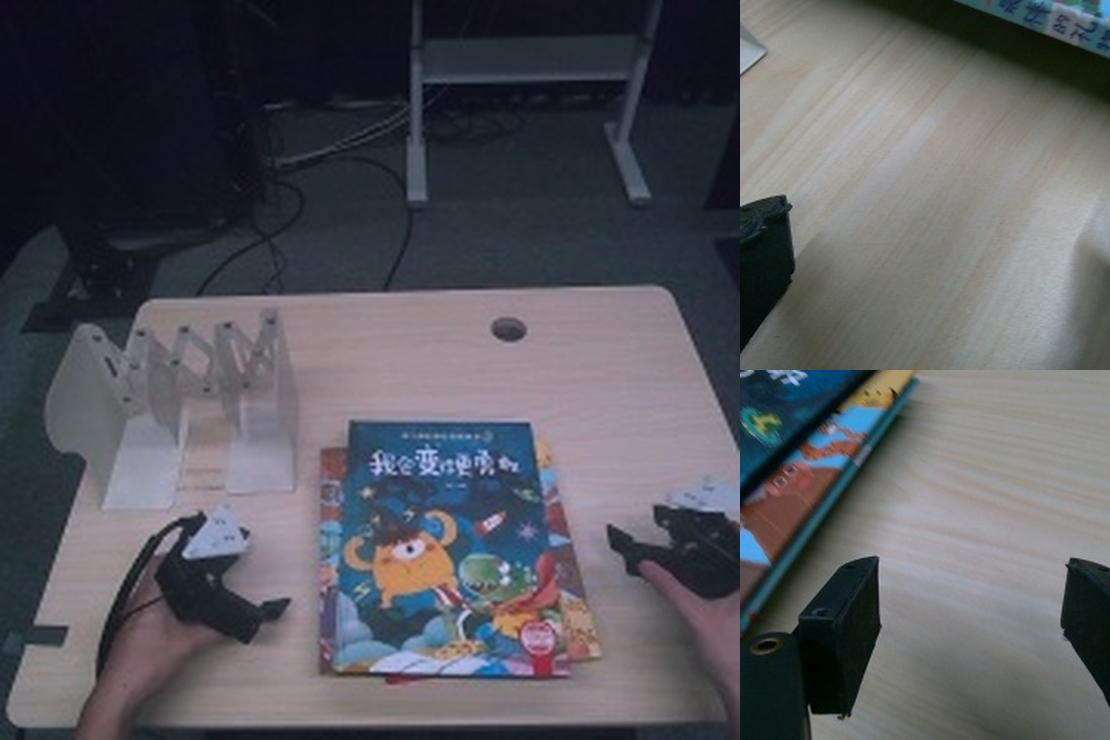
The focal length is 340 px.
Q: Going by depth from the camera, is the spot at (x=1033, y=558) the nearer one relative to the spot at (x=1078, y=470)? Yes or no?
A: yes
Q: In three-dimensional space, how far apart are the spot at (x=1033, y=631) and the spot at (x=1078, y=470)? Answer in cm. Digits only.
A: 9.4
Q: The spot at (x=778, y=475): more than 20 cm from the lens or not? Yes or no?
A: no
